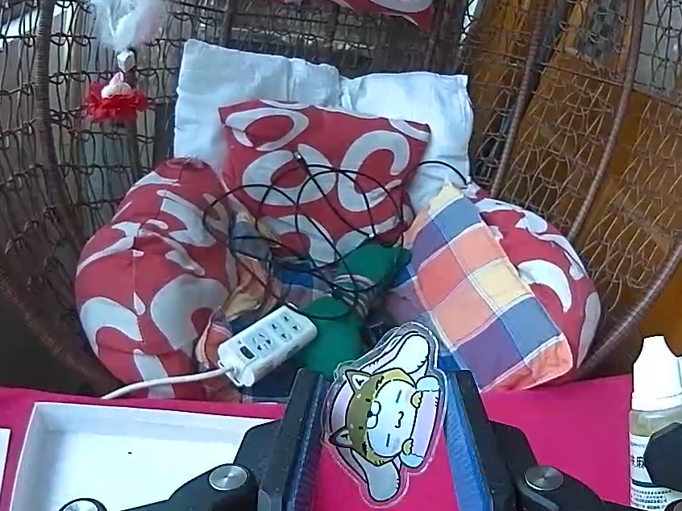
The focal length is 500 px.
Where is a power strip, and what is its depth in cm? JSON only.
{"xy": [247, 357], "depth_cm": 52.4}
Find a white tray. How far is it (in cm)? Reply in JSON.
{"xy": [116, 454], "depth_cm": 40.7}
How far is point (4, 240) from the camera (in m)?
0.396
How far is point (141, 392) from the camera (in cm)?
47.0
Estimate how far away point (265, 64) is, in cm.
83.6
